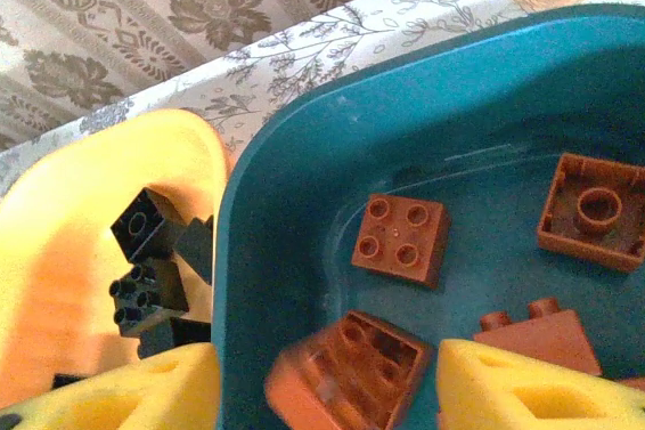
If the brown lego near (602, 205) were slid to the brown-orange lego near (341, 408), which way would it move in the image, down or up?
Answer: down
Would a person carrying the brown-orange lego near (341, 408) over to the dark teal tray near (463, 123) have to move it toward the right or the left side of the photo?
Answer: right
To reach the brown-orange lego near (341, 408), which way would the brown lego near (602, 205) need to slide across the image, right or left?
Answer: left
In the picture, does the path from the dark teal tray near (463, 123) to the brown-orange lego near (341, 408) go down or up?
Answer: down
